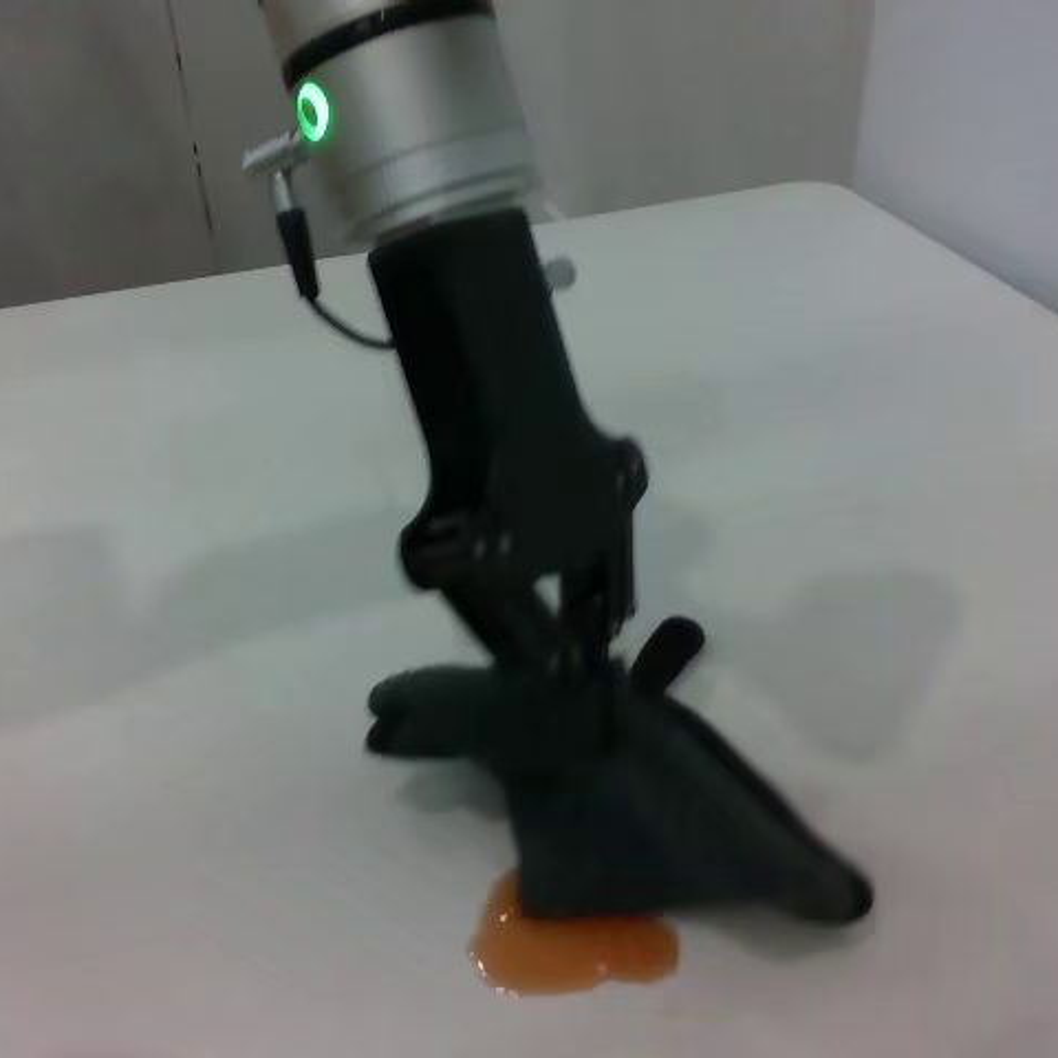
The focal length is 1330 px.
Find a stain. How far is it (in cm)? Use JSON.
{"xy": [576, 951], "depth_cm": 36.0}
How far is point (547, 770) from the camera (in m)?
0.360
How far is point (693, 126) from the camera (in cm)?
114.7
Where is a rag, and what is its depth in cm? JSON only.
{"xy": [662, 807], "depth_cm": 34.8}
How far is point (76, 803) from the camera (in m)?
0.410
